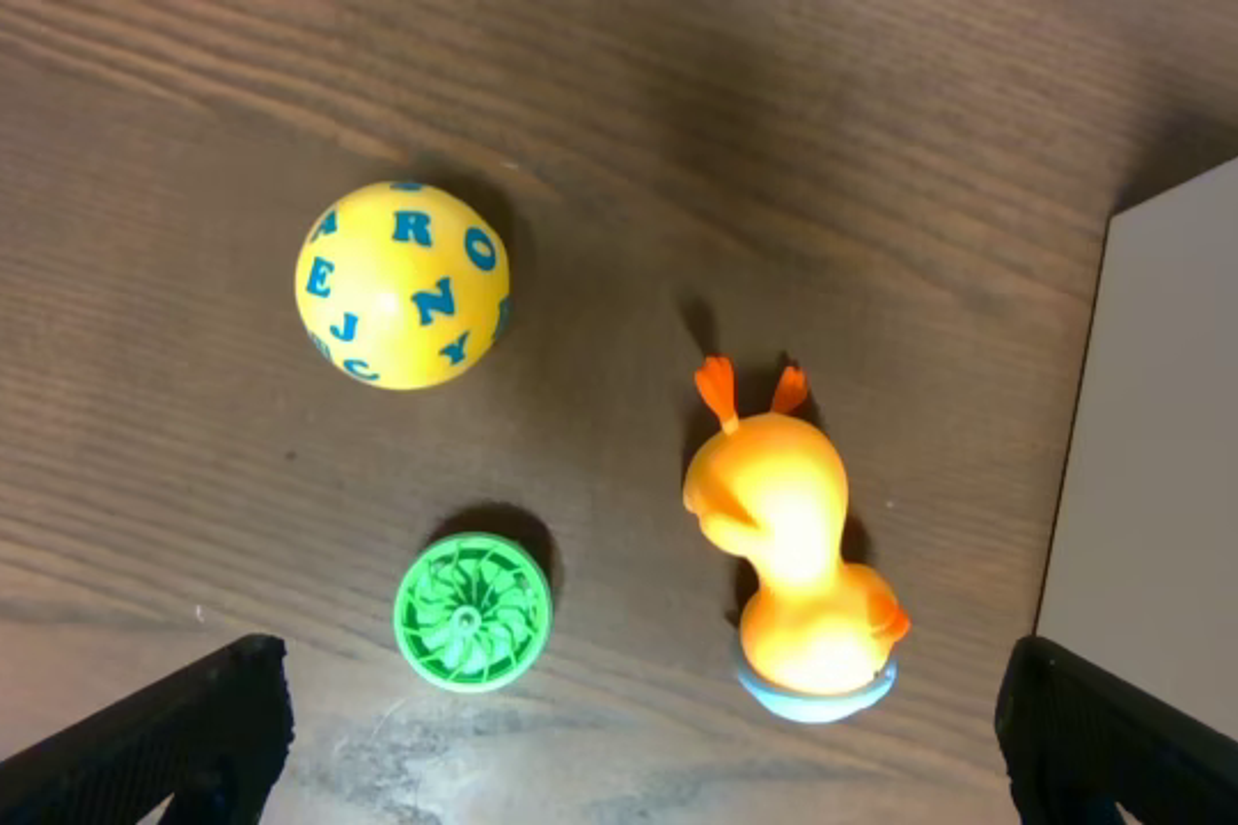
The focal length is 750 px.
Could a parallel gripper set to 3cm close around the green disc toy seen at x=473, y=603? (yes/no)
no

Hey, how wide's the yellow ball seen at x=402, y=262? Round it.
That'd be about 6cm.

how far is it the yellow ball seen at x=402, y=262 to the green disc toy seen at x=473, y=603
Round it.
Roughly 11cm in a straight line.

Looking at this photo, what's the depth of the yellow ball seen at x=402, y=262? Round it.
21cm from the camera.

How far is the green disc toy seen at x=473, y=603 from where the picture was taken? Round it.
24cm from the camera.

